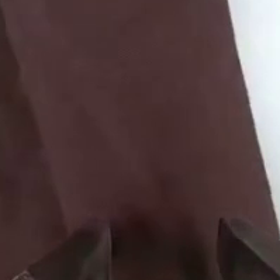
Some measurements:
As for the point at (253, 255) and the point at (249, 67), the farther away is the point at (249, 67).
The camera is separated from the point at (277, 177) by 17 cm.
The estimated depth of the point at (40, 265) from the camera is 8 cm.
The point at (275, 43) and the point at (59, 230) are 11 cm apart.
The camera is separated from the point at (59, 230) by 15 cm.
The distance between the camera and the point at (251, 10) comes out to 18 cm.
